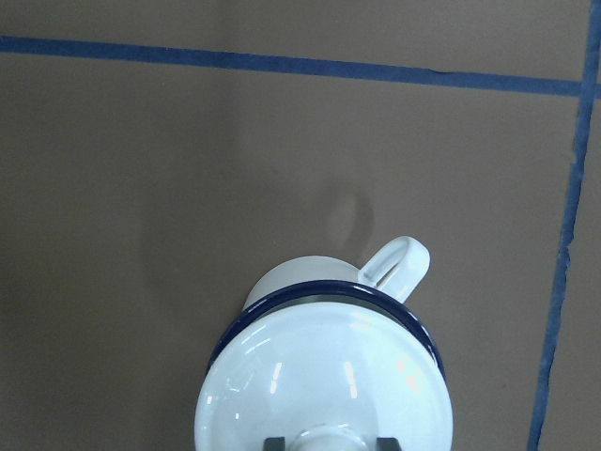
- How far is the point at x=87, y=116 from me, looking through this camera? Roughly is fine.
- Its depth is about 0.27 metres.
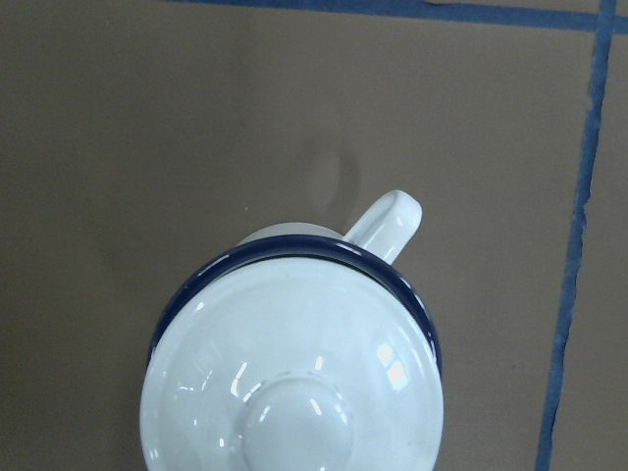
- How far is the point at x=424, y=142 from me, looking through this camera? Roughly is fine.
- Its depth is about 0.26 metres.
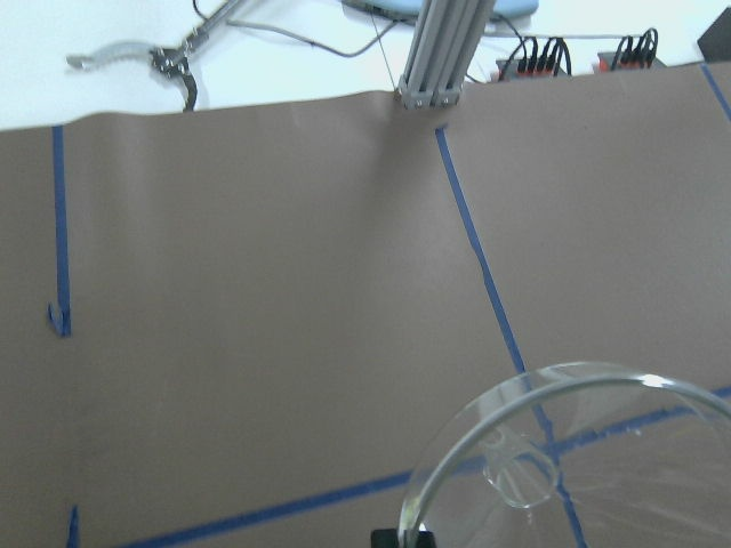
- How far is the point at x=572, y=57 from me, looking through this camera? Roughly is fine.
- Its depth is about 0.82 metres.
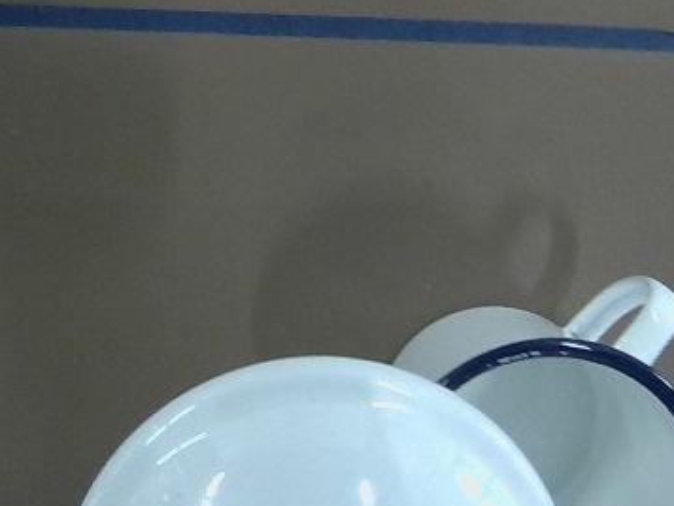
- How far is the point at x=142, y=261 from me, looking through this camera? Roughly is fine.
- Its depth is about 0.38 metres.
